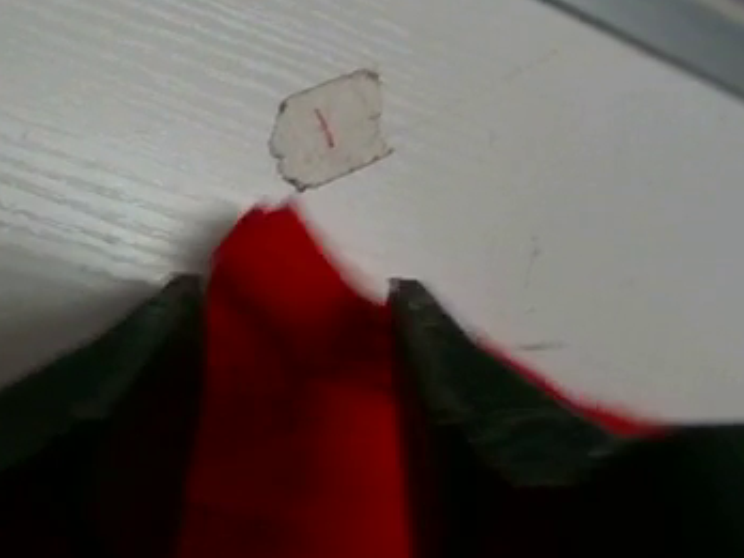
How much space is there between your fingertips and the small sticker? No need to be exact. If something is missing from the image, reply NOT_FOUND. 49 mm.
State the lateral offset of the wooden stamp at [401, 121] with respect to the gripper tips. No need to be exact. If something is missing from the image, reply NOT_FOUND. NOT_FOUND
